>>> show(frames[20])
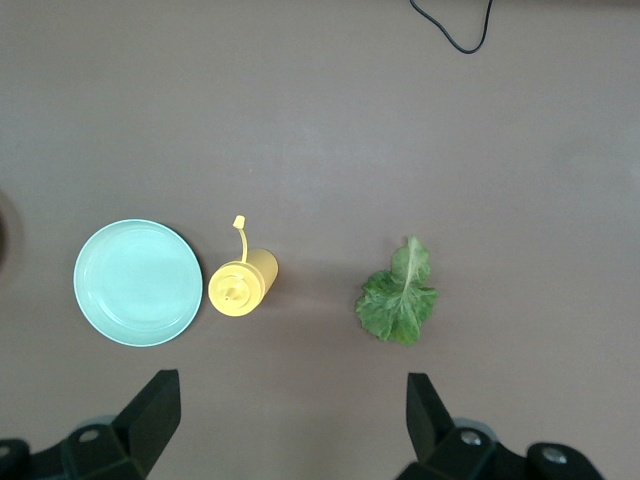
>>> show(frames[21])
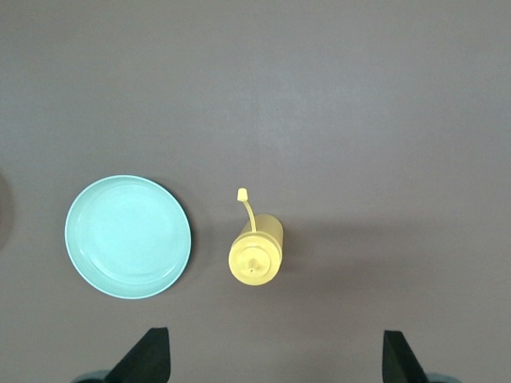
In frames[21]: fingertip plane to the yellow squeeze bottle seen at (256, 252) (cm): 26
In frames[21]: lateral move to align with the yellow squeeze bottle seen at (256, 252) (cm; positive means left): 4
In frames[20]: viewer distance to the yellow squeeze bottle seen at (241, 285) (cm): 44
